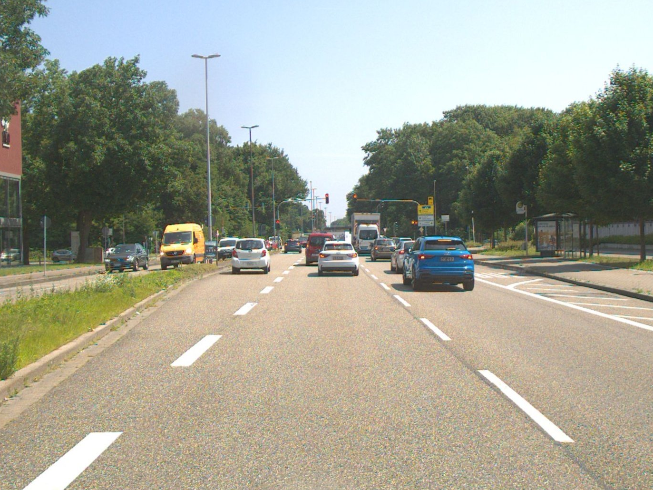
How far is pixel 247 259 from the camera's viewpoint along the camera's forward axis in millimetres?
33297

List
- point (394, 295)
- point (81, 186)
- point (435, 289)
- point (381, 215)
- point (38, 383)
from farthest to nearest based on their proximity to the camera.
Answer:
1. point (381, 215)
2. point (81, 186)
3. point (435, 289)
4. point (394, 295)
5. point (38, 383)

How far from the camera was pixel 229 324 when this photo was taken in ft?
45.4

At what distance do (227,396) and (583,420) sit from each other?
331cm

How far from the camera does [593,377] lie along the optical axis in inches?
333

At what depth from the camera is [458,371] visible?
8991mm

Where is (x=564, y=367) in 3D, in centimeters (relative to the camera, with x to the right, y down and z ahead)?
(286, 140, 920)

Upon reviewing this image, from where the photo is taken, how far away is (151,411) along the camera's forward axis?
6781 millimetres

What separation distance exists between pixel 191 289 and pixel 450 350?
14.3 metres

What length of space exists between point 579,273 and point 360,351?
66.8 feet

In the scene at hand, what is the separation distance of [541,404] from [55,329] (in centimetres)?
698

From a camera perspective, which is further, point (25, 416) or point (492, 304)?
point (492, 304)

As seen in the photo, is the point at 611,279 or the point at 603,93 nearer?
the point at 611,279

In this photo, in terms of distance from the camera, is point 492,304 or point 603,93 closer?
point 492,304

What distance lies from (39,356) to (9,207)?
189 ft

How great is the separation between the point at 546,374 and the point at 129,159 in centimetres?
5450

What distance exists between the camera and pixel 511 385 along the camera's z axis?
8044 millimetres

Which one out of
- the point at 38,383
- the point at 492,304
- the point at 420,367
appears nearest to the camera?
the point at 38,383

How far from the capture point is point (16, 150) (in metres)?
63.7

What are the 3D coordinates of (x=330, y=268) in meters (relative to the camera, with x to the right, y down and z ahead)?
(0.17, 0.90, 31.65)

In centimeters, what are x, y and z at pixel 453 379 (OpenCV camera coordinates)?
(138, 140, 834)

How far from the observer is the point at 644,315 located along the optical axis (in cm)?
1519

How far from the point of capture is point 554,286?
24.3 meters
